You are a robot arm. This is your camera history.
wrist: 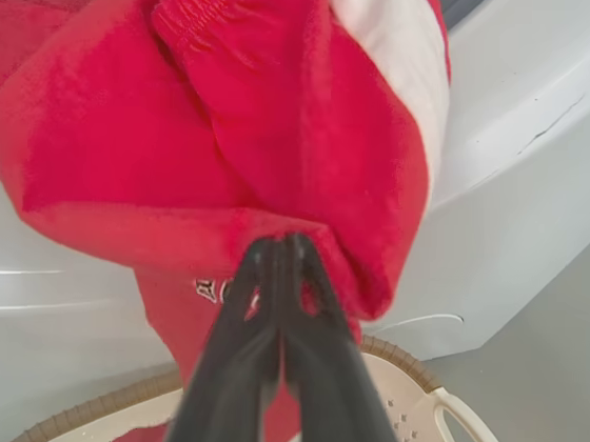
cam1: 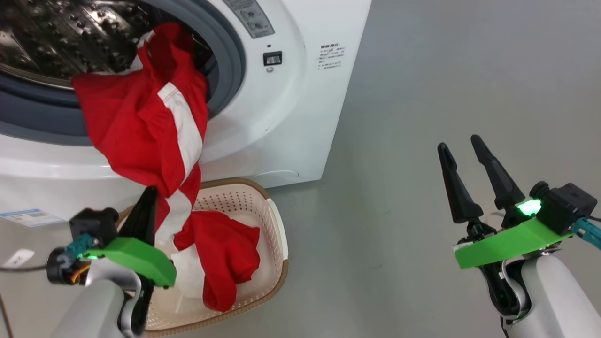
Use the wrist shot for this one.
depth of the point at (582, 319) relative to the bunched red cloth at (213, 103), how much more 394 millimetres
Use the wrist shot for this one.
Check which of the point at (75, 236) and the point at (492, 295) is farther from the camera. the point at (492, 295)
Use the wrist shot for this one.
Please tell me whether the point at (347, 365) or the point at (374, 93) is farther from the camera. the point at (374, 93)
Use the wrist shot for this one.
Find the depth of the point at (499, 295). 415 millimetres
